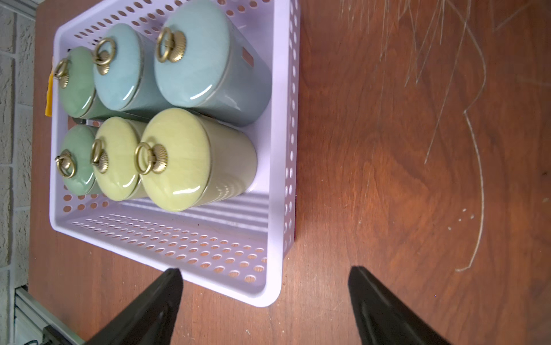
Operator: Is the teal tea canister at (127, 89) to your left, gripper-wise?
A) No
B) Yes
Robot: B)
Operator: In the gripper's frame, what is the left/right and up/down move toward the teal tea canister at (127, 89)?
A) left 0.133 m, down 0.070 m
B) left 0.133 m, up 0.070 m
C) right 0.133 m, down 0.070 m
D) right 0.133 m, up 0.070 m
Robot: B)
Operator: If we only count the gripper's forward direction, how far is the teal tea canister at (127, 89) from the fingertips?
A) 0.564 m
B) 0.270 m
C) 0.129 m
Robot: C)
